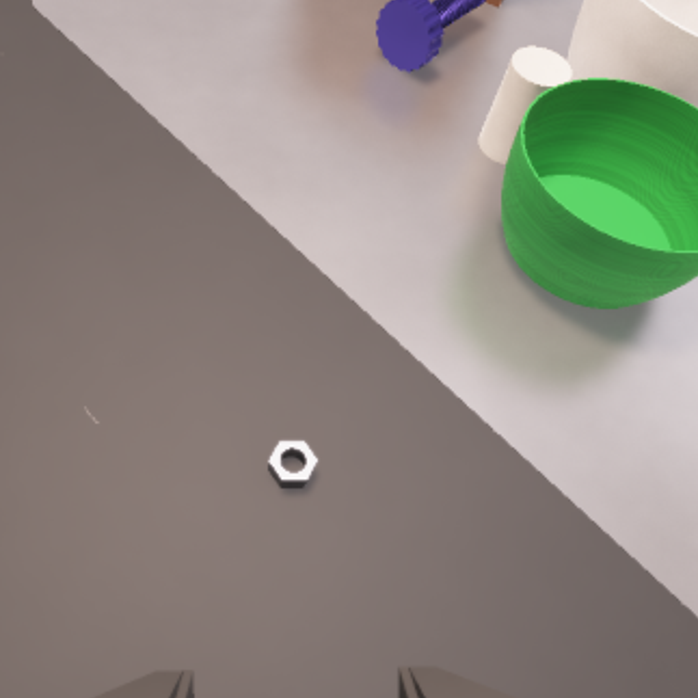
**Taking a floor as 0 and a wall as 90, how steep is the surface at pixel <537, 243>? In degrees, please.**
78 degrees

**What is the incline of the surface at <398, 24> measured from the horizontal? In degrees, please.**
90 degrees

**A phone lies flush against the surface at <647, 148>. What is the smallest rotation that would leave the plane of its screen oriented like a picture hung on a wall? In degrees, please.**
12 degrees

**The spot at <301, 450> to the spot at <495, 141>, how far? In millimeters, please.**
212mm

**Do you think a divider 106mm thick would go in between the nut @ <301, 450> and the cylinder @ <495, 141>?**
yep

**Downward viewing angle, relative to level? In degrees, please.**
55 degrees

